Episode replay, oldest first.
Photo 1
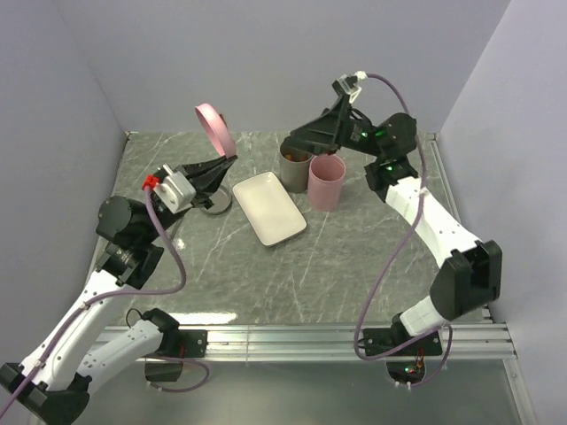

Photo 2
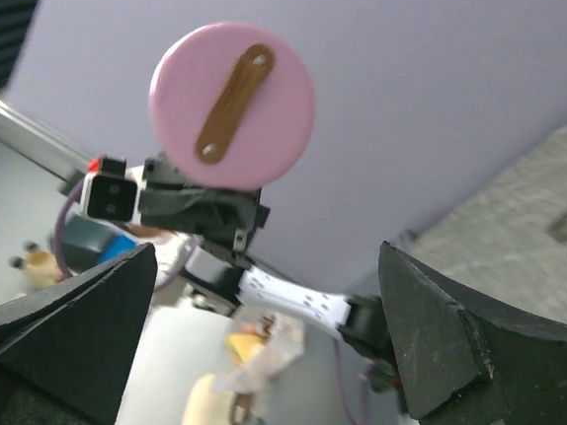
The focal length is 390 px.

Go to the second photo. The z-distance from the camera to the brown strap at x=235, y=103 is 24 centimeters.
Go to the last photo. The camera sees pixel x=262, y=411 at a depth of 99 centimeters.
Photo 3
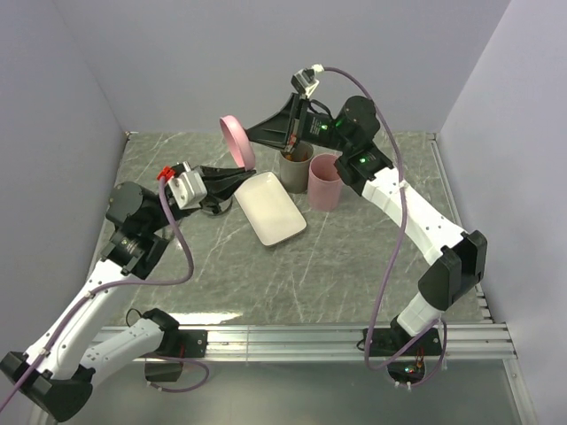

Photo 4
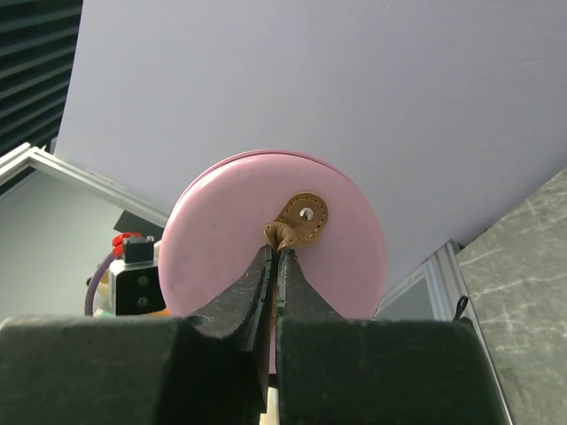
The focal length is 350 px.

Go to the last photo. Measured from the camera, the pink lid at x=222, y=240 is 15 centimeters away.
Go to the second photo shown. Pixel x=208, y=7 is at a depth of 65 centimeters.
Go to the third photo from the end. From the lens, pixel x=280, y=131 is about 25 centimeters away.
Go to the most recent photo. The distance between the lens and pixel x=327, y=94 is 62 centimeters.
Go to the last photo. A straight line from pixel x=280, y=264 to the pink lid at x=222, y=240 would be 4 centimeters long.
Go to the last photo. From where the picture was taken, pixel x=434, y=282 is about 77 centimeters away.
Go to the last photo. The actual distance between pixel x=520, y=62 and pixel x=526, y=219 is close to 27 centimeters.
